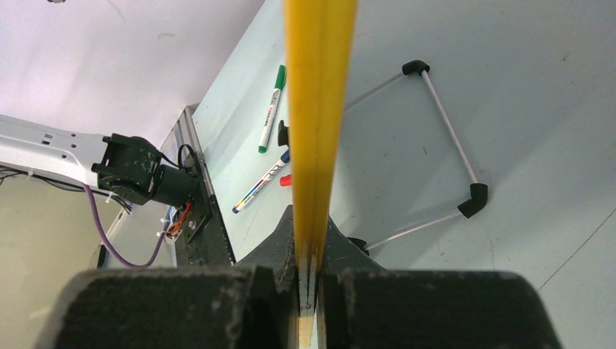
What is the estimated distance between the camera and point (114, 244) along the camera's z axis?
2.592ft

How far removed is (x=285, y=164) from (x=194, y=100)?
0.498 meters

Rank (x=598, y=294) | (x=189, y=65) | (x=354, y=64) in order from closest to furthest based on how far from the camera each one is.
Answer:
(x=598, y=294), (x=354, y=64), (x=189, y=65)

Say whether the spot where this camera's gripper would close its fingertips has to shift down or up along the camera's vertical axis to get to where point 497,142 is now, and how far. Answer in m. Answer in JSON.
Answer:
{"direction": "up", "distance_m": 0.041}

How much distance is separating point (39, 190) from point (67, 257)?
21.7 cm

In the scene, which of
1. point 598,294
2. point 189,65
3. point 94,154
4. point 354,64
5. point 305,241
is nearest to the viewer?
point 305,241

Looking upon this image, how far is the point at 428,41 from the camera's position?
29.4cm

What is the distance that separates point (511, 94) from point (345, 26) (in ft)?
0.737

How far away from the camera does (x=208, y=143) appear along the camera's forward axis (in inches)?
23.18

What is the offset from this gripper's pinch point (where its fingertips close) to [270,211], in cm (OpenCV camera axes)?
(-4.7, 2.6, 22.4)

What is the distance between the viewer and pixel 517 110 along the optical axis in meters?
0.214

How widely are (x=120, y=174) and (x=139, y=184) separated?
2.8cm

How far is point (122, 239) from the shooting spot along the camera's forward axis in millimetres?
757

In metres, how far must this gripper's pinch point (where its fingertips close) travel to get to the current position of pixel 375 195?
0.136

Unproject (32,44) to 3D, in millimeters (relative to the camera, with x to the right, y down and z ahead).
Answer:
(-526, -248, 586)

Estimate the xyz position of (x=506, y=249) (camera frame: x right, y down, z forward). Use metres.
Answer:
(0.120, 0.045, 0.190)

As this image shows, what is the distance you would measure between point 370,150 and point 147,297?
10.88 inches

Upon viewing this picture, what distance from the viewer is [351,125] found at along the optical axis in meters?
0.326

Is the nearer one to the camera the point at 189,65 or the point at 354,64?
the point at 354,64

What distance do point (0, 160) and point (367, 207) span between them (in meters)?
0.470

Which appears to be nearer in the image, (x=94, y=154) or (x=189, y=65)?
(x=94, y=154)

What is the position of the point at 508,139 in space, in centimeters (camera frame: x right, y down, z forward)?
(13.5, -2.5, 21.1)

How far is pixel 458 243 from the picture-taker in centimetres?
21.1

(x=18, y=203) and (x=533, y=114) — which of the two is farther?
(x=18, y=203)

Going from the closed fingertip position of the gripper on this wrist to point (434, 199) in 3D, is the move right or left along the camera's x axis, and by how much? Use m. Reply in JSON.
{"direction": "right", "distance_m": 0.094}

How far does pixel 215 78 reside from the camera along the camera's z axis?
756mm

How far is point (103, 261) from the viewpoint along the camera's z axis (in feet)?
2.651
